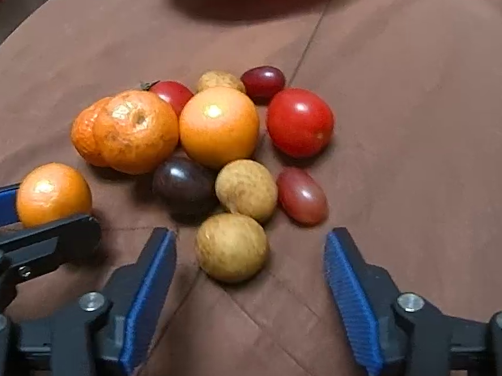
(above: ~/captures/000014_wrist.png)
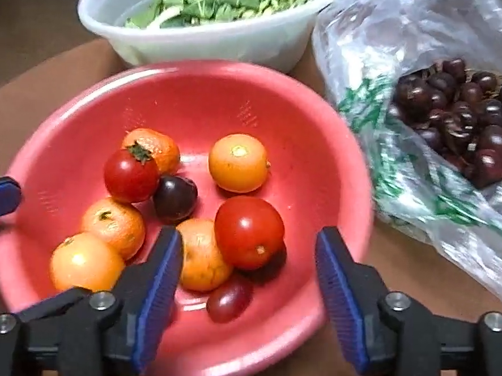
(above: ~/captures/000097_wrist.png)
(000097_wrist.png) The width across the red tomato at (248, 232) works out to 3.2 cm.
